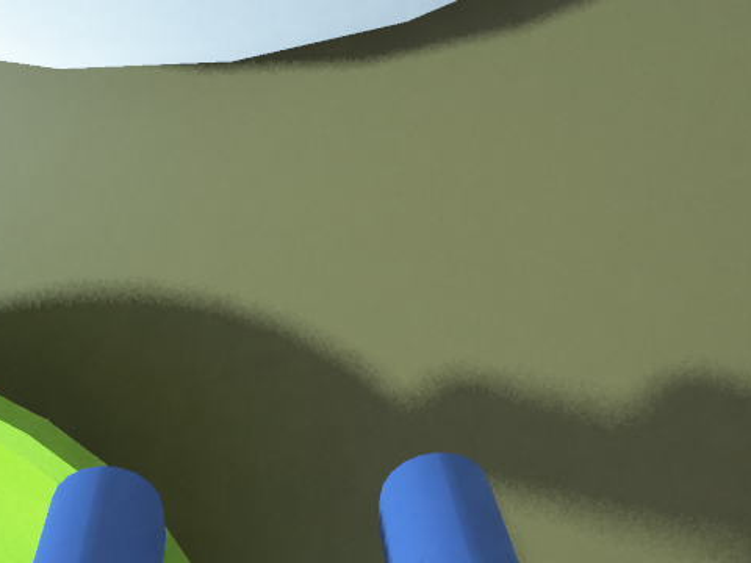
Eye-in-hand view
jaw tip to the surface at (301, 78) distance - 2.4 inches
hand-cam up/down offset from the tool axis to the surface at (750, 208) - up: 0.9 inches
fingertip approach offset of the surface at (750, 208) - 1.4 inches
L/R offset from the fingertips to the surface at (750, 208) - right: 2.8 inches
